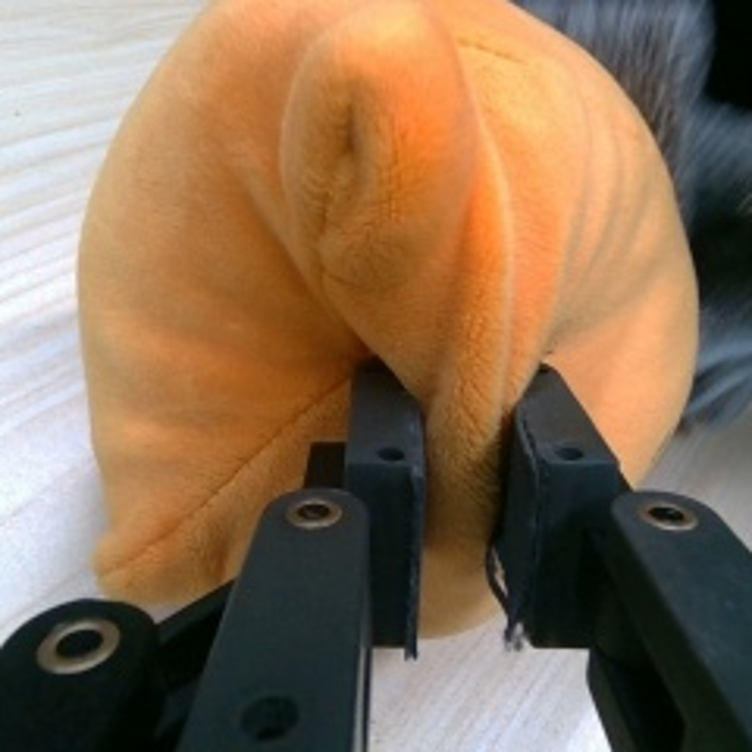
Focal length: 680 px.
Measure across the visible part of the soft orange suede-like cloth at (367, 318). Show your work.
Actual size ≈ 10.5 cm
Edge pixels: (83, 318), (694, 318)
Size in pixels = 694 - 83 = 611 px
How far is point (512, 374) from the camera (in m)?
0.09
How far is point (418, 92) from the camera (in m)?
0.07
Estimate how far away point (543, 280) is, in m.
0.09
